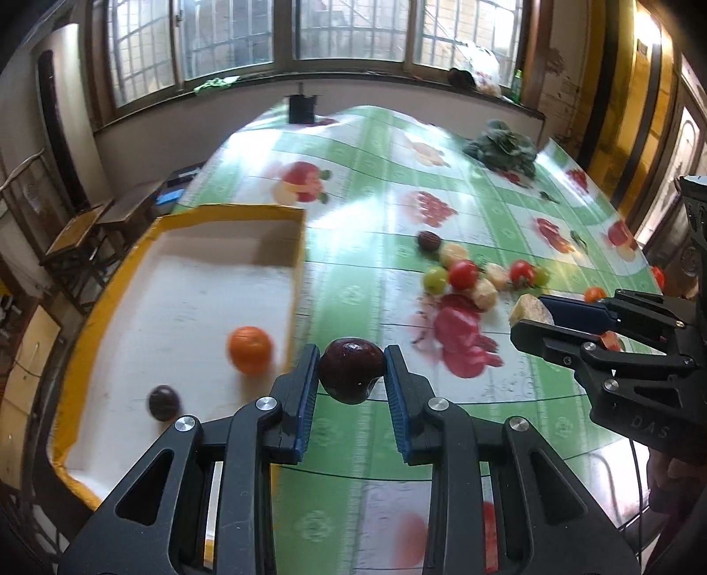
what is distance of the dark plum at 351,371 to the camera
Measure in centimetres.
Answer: Close to 10.5 centimetres.
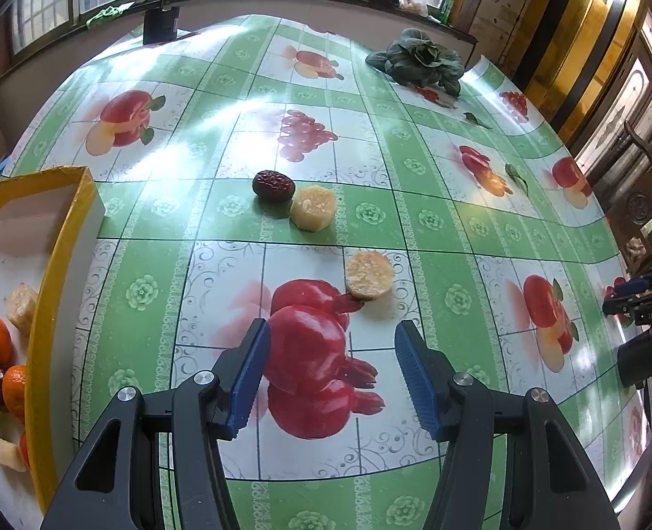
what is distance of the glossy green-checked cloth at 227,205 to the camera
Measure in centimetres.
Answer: Close to 17.9 centimetres.
